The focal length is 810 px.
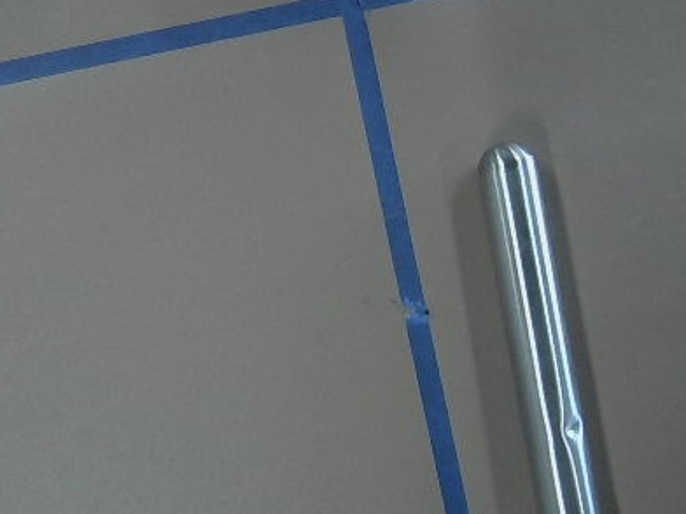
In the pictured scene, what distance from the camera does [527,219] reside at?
0.342 metres

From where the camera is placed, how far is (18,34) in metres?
0.346

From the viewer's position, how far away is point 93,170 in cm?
34.8

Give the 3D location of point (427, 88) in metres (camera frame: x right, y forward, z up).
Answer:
(0.037, 0.352, 0.073)

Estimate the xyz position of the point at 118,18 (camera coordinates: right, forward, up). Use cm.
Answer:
(-9.7, 34.7, 10.3)

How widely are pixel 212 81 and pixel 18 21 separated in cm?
8.8

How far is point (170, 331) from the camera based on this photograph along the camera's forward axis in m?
0.350

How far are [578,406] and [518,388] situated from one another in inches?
0.98

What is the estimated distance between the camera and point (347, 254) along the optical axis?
1.156ft

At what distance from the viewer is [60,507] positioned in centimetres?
34.9

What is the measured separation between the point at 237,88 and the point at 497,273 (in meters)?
0.137

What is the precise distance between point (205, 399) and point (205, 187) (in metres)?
0.092

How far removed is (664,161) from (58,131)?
0.262 m

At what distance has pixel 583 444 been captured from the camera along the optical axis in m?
0.341

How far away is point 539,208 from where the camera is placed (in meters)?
0.343

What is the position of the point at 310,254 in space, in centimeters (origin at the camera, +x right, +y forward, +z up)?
(-1.4, 35.2, 0.1)

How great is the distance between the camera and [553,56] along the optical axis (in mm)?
354

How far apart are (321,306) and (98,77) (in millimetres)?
138
